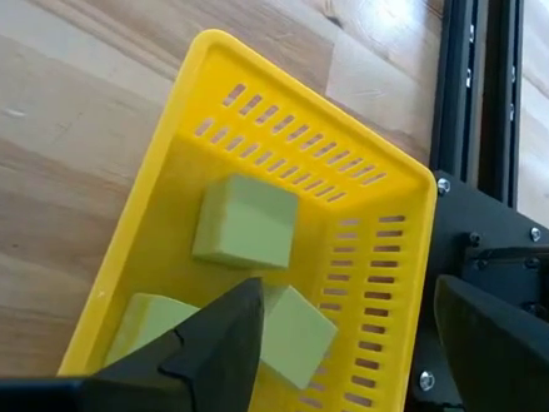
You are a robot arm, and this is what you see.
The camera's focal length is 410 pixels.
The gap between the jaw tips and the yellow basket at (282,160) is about 8.3 centimetres.
